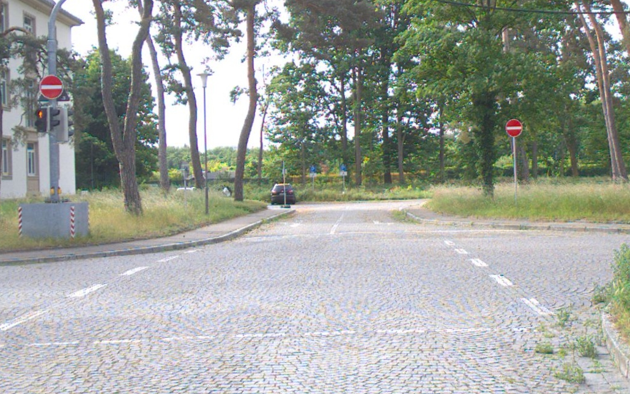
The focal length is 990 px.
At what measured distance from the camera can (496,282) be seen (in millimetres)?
14162

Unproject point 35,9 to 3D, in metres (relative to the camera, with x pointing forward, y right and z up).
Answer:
(58.89, -16.32, 10.47)

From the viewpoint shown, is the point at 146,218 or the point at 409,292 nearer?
the point at 409,292

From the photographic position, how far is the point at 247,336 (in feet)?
32.5

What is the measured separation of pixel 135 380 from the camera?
26.1ft

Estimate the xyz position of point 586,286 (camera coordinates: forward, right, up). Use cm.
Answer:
(1327, 370, -117)

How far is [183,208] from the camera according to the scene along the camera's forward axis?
3636cm

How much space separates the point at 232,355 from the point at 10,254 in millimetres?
16503

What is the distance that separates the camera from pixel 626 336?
8532 millimetres

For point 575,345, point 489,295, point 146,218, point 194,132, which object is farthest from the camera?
point 194,132

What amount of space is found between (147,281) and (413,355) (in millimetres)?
8290

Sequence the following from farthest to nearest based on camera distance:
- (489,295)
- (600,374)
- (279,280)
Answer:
(279,280) > (489,295) > (600,374)

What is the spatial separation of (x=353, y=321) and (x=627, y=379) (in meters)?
3.76

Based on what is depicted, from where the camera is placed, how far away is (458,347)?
347 inches

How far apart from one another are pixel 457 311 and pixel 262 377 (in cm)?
393

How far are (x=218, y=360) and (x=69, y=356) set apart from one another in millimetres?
1579

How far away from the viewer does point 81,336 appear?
10.5m

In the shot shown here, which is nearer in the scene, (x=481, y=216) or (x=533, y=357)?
(x=533, y=357)

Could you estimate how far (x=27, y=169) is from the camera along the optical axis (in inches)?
2250

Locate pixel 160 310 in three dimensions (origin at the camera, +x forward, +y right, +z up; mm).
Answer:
(12349, -1890, -1329)

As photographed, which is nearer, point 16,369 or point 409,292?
point 16,369

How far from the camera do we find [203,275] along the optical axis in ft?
55.2

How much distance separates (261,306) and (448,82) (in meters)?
27.1
